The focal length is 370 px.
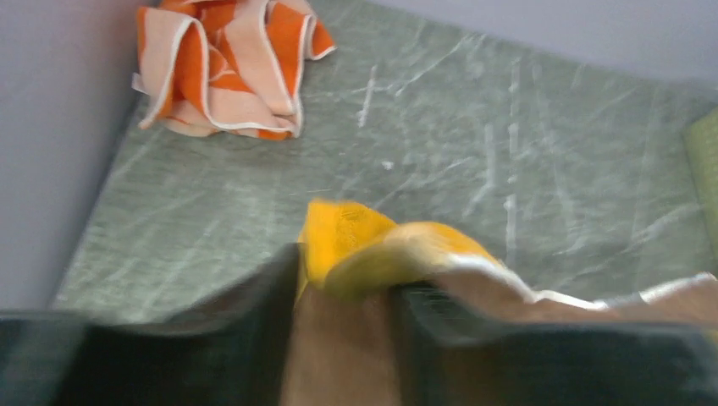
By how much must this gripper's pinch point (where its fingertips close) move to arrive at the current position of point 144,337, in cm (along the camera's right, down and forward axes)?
(-2.5, 0.2, -9.7)

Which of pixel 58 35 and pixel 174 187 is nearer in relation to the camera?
pixel 58 35

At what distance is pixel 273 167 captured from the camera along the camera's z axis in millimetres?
460

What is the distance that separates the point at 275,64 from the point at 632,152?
555 millimetres

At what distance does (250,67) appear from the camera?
0.453 meters

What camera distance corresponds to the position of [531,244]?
0.490 metres

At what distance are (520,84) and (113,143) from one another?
576 millimetres

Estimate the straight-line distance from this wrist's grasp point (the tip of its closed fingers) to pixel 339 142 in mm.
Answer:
352

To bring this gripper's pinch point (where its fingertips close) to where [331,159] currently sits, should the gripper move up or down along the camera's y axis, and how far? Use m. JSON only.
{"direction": "up", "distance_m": 0.077}

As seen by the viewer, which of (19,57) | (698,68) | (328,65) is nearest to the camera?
(19,57)

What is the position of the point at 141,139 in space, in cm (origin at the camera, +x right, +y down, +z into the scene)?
(-26.3, -8.0, 44.2)

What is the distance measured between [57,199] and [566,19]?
27.55 inches

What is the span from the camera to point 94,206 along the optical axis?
16.32 inches

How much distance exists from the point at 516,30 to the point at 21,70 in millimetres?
624

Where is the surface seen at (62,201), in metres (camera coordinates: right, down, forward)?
(-0.301, -0.004, 0.367)

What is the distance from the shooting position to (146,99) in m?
0.459

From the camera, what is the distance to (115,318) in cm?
38.0

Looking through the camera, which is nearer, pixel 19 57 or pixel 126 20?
pixel 19 57

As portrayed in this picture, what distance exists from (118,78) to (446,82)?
0.430 m

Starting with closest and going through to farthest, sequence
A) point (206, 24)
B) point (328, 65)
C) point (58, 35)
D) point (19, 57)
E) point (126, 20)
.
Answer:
point (19, 57)
point (58, 35)
point (126, 20)
point (206, 24)
point (328, 65)

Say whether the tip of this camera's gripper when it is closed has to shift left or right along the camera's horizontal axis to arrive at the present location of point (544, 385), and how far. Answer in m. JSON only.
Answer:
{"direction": "right", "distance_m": 0.029}

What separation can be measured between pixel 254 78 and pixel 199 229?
197 millimetres

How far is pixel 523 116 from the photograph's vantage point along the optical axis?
55.3 cm

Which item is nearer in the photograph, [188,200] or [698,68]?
[188,200]

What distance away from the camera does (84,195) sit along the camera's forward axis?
0.398 m

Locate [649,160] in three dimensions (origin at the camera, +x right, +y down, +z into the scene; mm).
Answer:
(462, -71, 571)

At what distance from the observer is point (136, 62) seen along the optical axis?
1.452 feet
